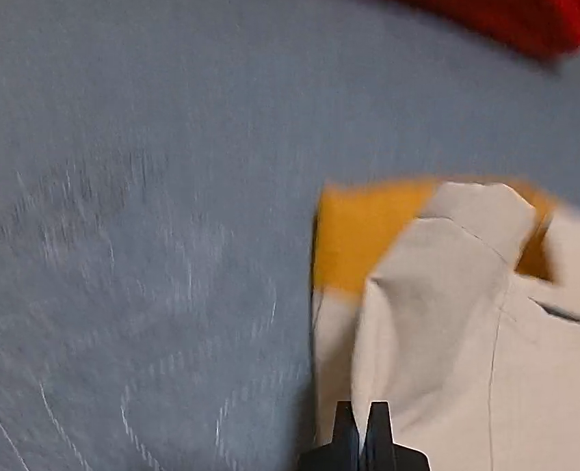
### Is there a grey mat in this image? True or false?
True.

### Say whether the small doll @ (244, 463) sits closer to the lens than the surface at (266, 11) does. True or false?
Not in frame.

